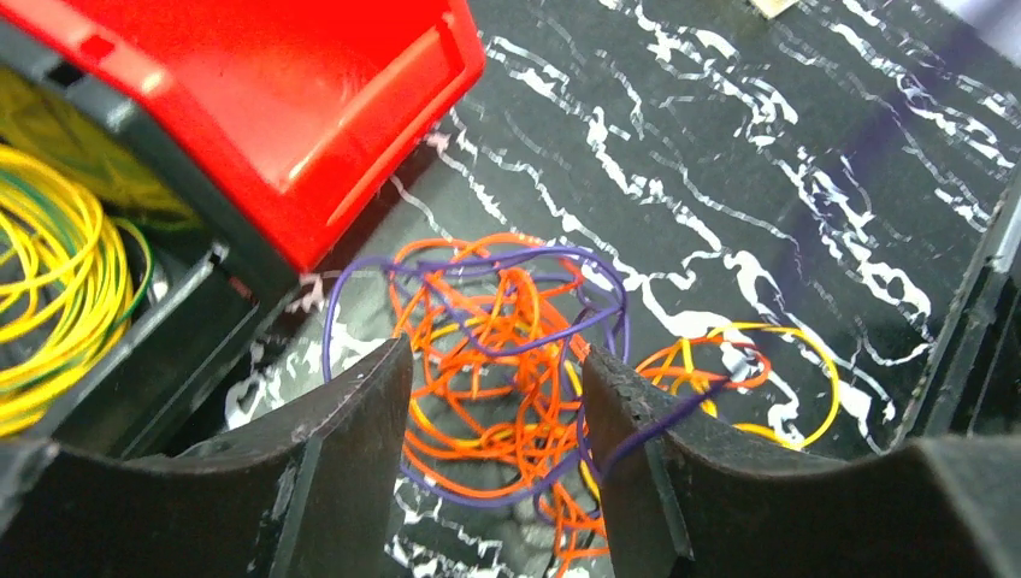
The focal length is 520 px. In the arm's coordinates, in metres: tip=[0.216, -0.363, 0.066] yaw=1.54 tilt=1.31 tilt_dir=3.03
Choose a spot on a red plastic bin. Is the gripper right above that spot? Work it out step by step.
Red plastic bin: pixel (299, 89)
Where the gripper would land: (459, 394)
Gap right in the picture ≈ -0.075 m
Gap up in the picture ≈ 0.125 m
Picture right, in the arm's axes = (cos(yaw), sin(yaw)) = (cos(1.54), sin(1.54)) = (0.031, 1.000)
Picture up, in the arm's axes = (-sin(yaw), cos(yaw)) = (-1.000, 0.031)
Move = gap right × picture right + gap up × picture up = -0.075 × (0.031, 1.000) + 0.125 × (-1.000, 0.031) = (-0.127, -0.071) m
Target = tip + move = (0.216, -0.363) + (-0.127, -0.071) = (0.089, -0.434) m
Distance to move = √((-0.127)² + (-0.071)²) = 0.145 m
Lined up (within 0.02 m)? 0.145 ≥ 0.02, so no
